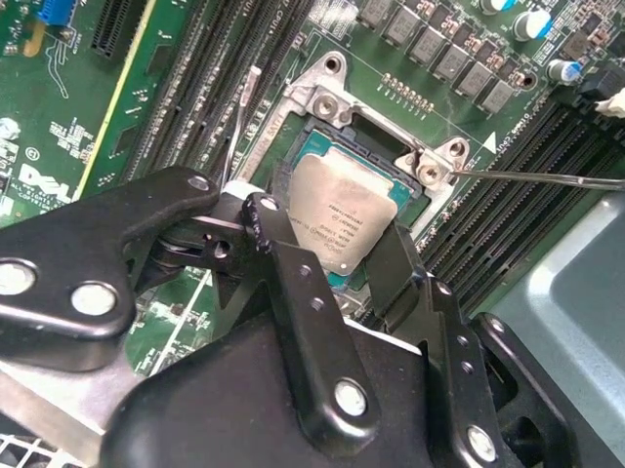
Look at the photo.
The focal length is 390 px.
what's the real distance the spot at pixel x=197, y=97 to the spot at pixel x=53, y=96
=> about 0.055 m
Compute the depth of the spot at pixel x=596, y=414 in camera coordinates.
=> about 0.122 m
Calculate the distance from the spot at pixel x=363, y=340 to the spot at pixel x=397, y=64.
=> about 0.100 m
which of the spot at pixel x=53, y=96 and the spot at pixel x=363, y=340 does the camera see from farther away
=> the spot at pixel x=53, y=96
